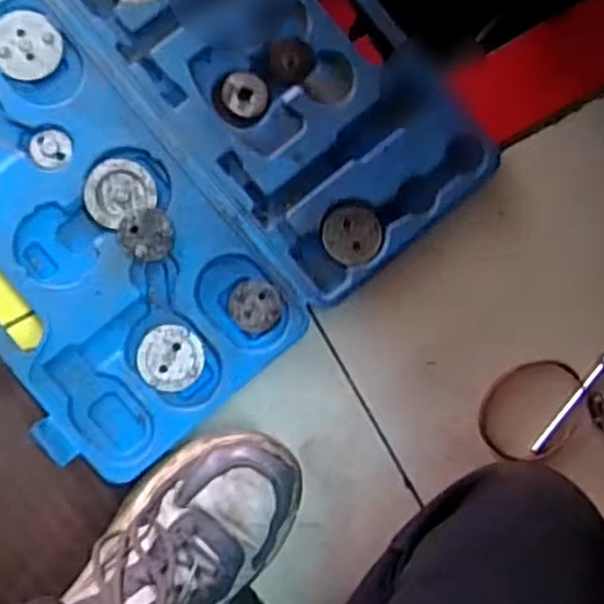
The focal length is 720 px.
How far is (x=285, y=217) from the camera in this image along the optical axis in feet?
1.831

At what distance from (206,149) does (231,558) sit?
0.979 ft

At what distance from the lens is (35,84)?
55.5 cm

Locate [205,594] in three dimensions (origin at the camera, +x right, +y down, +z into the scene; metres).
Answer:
(-0.064, 0.193, 0.486)

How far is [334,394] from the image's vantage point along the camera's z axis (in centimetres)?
58.5

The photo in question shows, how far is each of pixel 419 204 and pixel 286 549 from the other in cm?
29.6

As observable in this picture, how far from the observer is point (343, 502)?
1.913ft

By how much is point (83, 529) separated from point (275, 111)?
1.168 ft

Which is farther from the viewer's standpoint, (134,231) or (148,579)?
(134,231)

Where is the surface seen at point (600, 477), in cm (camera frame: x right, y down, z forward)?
(24.6, 14.4, 58.5)

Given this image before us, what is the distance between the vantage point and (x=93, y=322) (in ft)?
1.808

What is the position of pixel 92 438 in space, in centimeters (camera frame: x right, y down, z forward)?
(-15.7, 10.2, 55.1)

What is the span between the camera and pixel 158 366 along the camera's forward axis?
0.557 m

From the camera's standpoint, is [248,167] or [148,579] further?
[248,167]

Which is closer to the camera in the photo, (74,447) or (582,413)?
(74,447)

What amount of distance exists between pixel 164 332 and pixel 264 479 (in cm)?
13.7

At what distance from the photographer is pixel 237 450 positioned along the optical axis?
20.66 inches

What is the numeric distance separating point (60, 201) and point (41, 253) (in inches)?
1.65

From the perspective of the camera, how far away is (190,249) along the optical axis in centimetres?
55.5

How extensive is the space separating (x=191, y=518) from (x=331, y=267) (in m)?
0.213

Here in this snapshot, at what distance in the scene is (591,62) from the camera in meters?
0.569
